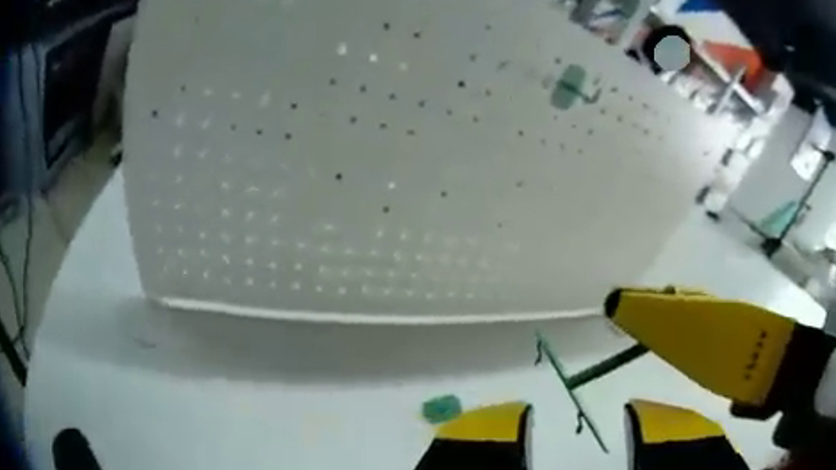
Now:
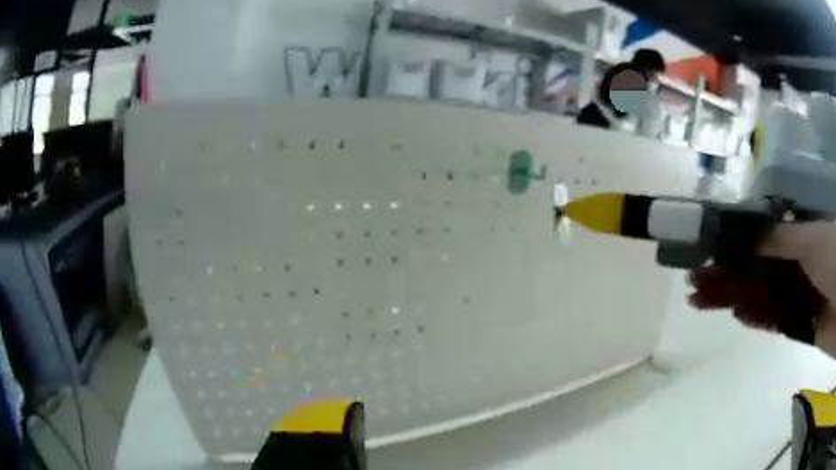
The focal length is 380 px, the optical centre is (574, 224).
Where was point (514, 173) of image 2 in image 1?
[561, 86]
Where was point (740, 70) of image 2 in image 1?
[779, 78]
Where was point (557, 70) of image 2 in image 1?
[607, 7]
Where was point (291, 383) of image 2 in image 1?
[256, 234]
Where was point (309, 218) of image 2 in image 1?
[337, 61]
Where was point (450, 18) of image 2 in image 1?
out of view
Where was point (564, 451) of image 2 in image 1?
[508, 381]
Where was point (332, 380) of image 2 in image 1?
[302, 241]
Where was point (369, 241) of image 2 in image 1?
[393, 105]
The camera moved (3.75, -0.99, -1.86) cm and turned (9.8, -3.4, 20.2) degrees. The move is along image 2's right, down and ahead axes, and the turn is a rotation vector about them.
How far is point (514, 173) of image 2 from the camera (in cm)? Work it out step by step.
Same point in image 1: (561, 86)
Lens distortion: small
With the camera's turn undone = (561, 86) rotated by (-9.8, 3.4, -20.2) degrees = (550, 163)
Shift in x = 550 − 514 = 36 px
Pixels from centre = 550 − 574 = -24 px
Depth = (focal length × move right − pixels from centre × move ahead) / shift = (380 × 3.75 − (-24) × (-1.86)) / 36 = (1425 − 44.64) / 36 = 1380.36 / 36 = 38.3 cm
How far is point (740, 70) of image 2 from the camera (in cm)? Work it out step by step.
Same point in image 1: (779, 78)
Lens distortion: too large to triangulate
Depth ≈ 443.3 cm
